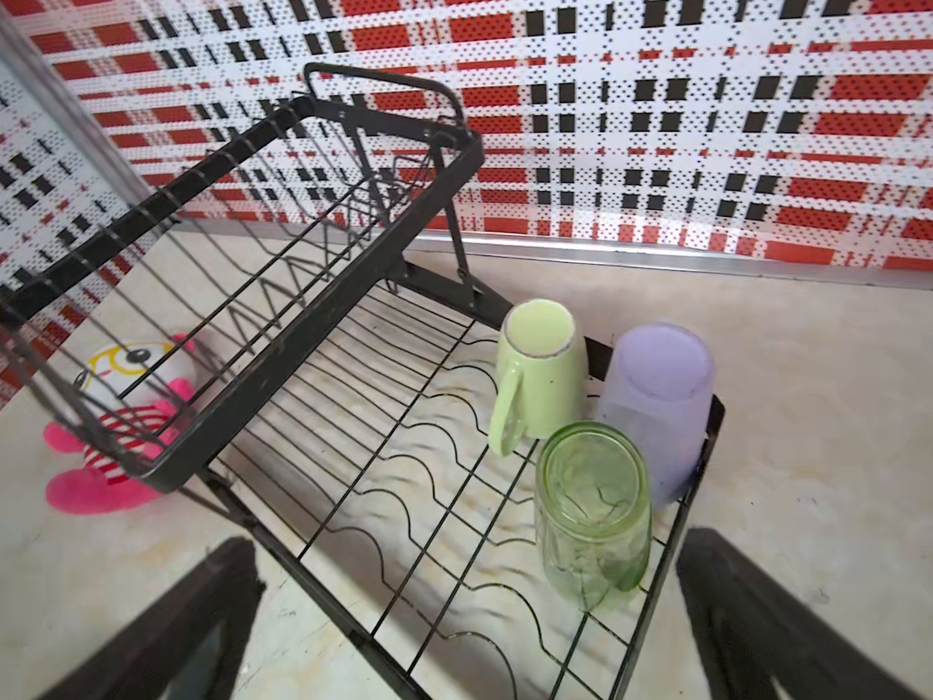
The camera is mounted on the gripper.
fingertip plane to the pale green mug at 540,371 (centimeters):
22.6
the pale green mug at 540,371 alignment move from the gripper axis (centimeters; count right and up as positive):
5.6, -9.6
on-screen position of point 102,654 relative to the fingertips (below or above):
below
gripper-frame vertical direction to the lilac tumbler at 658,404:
down
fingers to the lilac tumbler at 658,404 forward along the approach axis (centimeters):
16.1
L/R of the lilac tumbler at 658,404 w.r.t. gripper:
right
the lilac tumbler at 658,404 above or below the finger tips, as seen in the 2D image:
above
